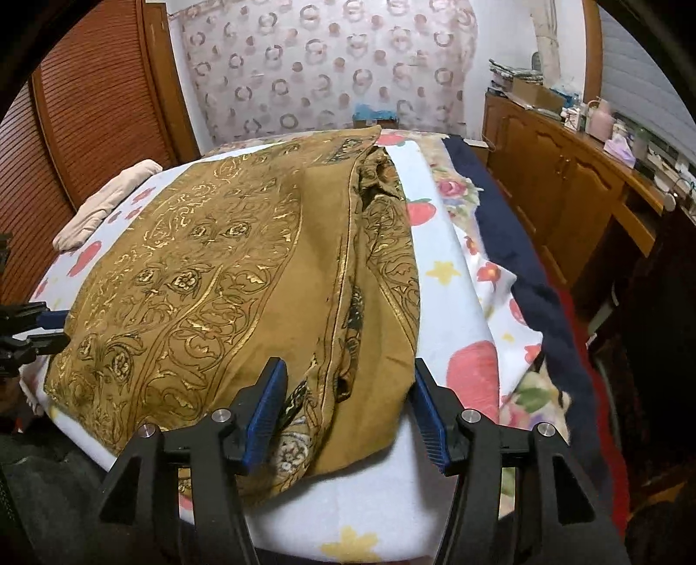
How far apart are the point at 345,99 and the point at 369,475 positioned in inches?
83.51

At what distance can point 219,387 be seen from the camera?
0.347ft

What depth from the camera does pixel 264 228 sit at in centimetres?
18.5

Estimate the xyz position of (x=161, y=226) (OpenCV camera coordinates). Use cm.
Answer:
(-18.8, -7.0, 21.9)

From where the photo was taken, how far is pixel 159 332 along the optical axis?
117 mm

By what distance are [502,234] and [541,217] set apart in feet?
2.656

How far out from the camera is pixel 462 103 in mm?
1459

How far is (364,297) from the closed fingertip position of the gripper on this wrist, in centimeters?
3.7

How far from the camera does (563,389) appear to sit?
0.312 metres

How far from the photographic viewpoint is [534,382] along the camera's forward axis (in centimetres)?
32.2

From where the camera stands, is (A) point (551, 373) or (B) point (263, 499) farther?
(A) point (551, 373)

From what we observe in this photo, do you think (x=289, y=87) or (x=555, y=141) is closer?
(x=555, y=141)

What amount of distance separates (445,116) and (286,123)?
1199 millimetres

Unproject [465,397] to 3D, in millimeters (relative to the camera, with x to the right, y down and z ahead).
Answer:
(54, 47, 110)

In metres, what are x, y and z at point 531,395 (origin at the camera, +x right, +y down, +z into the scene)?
(0.268, 0.145, 0.310)

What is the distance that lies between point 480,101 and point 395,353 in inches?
86.56

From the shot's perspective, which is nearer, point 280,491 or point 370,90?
point 280,491

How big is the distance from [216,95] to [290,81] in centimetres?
63.6

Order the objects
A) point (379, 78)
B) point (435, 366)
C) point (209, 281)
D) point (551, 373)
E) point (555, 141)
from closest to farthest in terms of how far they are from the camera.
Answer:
point (435, 366) → point (209, 281) → point (551, 373) → point (555, 141) → point (379, 78)

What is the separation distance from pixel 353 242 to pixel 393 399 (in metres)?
0.084

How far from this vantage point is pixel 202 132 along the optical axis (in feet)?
5.816

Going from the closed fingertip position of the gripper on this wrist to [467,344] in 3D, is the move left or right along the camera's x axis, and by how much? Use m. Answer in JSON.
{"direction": "right", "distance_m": 0.060}

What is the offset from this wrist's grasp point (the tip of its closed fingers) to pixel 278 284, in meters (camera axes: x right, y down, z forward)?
(-0.039, -0.043, 0.014)

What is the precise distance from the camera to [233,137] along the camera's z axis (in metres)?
1.835

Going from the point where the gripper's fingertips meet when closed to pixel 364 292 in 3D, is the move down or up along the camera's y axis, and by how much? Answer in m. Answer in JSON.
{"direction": "up", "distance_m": 0.038}

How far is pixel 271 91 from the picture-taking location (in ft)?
5.050

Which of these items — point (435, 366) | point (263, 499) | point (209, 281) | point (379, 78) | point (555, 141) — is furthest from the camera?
point (379, 78)
